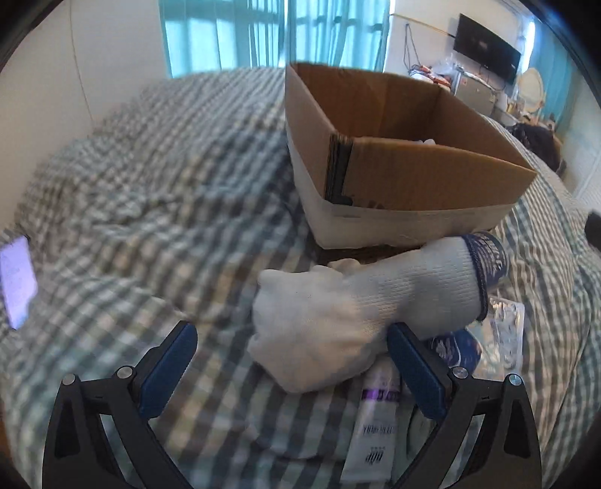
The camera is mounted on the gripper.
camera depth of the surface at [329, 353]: 10.3 cm
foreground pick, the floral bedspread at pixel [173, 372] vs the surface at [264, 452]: can't see any floral bedspread
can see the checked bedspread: yes
